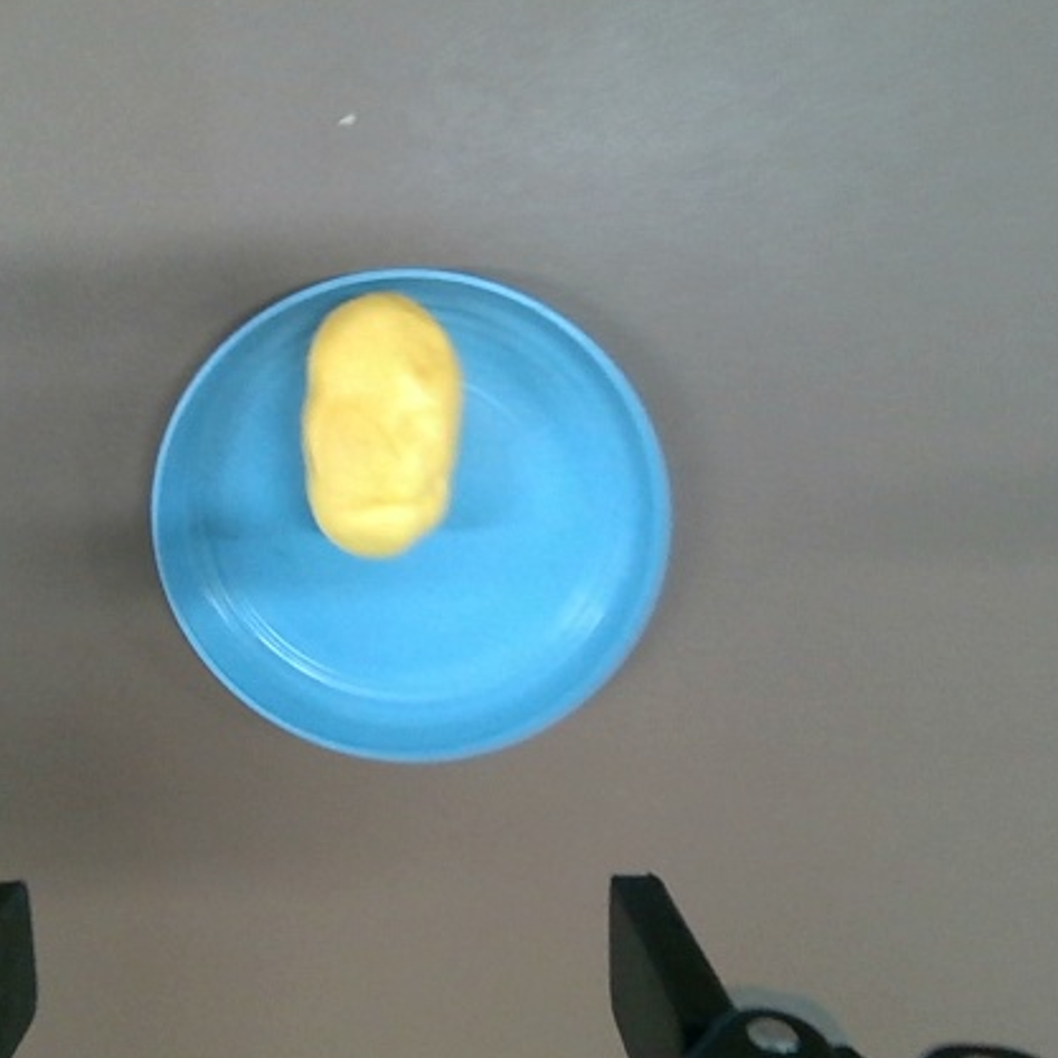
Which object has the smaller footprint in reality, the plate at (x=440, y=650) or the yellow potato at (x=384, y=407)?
yellow potato

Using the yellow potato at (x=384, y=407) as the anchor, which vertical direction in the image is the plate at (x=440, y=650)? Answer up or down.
down

